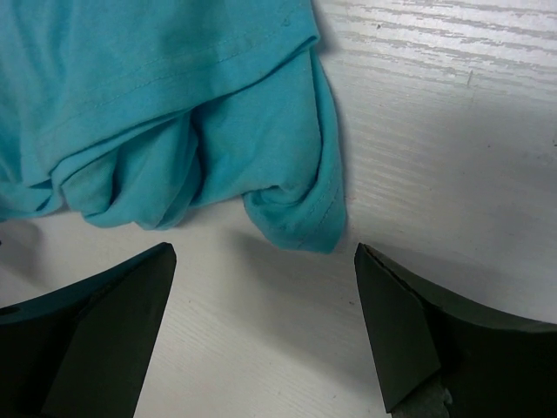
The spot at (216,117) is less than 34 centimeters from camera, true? Yes.
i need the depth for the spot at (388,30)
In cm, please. 12.4 centimeters.
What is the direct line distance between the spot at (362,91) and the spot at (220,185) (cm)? 7.7 centimeters.
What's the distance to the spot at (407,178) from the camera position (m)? 0.136 meters.
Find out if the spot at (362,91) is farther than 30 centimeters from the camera No.
